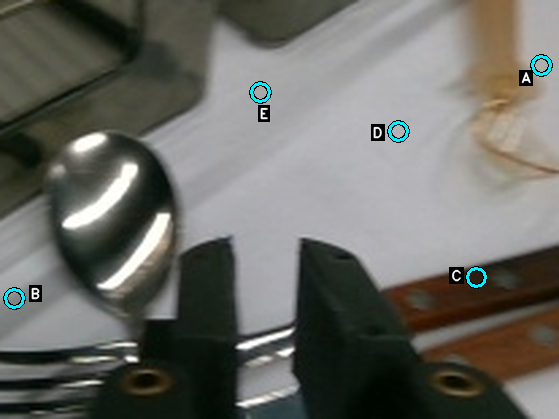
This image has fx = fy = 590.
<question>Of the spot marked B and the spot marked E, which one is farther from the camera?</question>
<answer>The spot marked E.</answer>
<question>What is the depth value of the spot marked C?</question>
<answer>166 mm.</answer>
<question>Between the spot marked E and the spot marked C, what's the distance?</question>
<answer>Roughly 96 mm.</answer>
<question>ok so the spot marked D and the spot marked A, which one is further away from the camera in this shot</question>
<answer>The more distant is the spot marked A.</answer>
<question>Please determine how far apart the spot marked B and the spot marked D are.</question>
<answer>~137 mm</answer>
